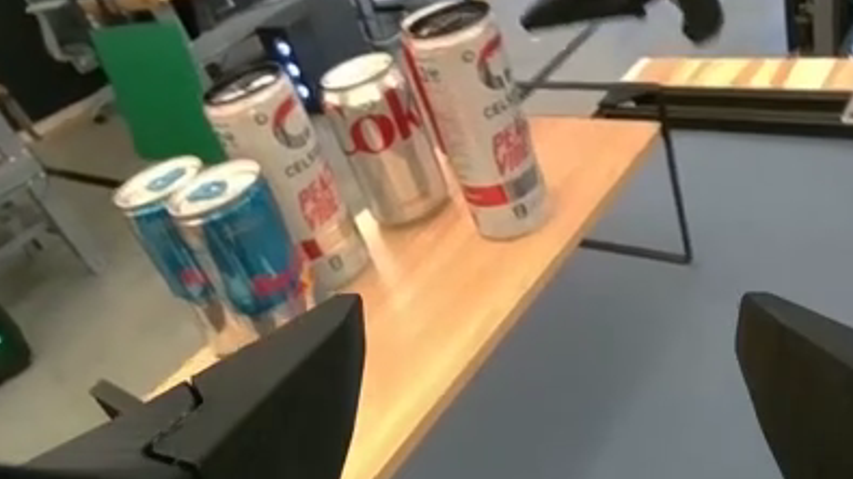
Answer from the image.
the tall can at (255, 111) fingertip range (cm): 33.8
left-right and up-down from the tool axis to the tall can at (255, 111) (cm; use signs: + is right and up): (-14.5, -3.3)
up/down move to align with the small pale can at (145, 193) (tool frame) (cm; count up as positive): -6.6
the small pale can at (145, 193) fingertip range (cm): 32.5
